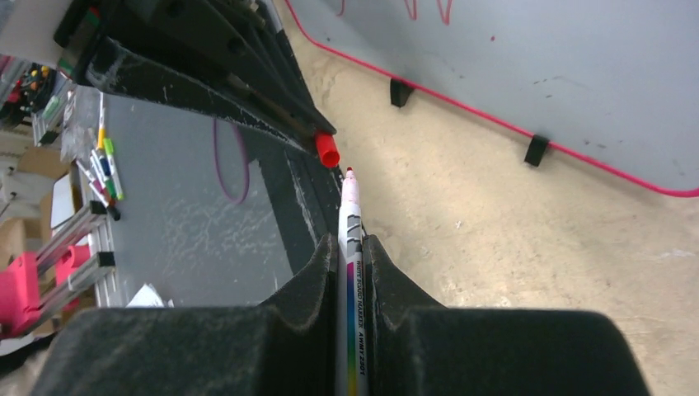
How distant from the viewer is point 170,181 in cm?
59.6

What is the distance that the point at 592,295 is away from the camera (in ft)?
0.944

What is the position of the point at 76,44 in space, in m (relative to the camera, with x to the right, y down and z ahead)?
(-0.111, -0.063, 0.140)

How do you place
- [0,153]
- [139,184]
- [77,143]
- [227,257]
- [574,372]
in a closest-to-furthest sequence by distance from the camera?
[574,372]
[227,257]
[139,184]
[77,143]
[0,153]

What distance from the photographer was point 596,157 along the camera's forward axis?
26.9cm

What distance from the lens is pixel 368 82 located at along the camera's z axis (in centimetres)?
41.7

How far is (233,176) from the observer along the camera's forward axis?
1.685 feet

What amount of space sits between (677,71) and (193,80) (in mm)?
244

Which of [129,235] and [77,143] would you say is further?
[77,143]

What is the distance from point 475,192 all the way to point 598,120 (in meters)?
0.123

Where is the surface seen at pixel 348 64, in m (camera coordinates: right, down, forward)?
(-0.010, -0.168, 0.434)

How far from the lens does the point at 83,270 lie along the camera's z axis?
0.677 m

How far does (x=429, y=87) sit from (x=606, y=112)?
0.158 metres

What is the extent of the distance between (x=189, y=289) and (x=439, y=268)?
1.290 ft

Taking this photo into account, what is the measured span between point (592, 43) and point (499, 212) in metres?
0.162

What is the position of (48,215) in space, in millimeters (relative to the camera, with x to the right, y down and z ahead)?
(-1754, 71, 2013)

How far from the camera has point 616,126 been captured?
23.4 cm

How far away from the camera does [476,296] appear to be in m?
0.334

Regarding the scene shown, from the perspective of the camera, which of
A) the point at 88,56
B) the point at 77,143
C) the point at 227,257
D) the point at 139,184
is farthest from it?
the point at 77,143

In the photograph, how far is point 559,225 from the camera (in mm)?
304

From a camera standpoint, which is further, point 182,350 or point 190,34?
point 190,34

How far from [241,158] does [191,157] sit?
11.6 cm

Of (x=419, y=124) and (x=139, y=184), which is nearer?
(x=419, y=124)
